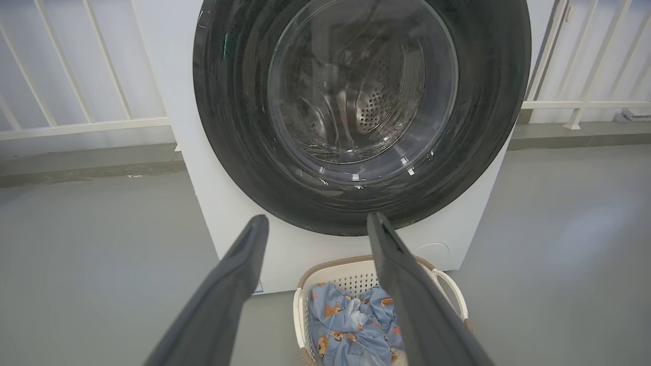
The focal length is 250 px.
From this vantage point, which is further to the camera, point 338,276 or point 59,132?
point 59,132

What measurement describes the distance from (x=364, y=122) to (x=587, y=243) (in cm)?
83.7

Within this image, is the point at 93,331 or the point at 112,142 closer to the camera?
the point at 93,331

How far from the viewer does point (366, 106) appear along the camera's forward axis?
45.5 cm

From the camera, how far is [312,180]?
0.451m

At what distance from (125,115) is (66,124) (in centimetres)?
27.9

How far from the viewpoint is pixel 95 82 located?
1.057m

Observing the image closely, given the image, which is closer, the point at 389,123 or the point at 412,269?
the point at 412,269

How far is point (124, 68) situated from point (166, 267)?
907 mm

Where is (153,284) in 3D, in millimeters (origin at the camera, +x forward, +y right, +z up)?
(654, -456, -285)

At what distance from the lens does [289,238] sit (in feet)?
1.709

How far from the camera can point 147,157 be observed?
4.011 ft

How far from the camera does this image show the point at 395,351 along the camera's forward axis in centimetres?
48.7

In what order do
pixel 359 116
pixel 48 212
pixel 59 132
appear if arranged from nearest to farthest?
pixel 359 116, pixel 48 212, pixel 59 132

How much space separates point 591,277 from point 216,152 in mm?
955

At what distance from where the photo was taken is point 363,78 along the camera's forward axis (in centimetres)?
42.8

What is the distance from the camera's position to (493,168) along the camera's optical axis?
1.636 ft

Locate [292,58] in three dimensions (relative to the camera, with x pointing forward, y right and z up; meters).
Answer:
(0.381, -0.050, 0.181)

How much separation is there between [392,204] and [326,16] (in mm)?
324

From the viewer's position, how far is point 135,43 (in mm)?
1001

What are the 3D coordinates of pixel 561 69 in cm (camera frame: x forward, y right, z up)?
(133.0, 130.9, 59.8)

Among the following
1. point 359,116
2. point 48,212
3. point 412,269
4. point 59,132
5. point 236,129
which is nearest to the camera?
point 412,269

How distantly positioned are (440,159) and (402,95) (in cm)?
13.2
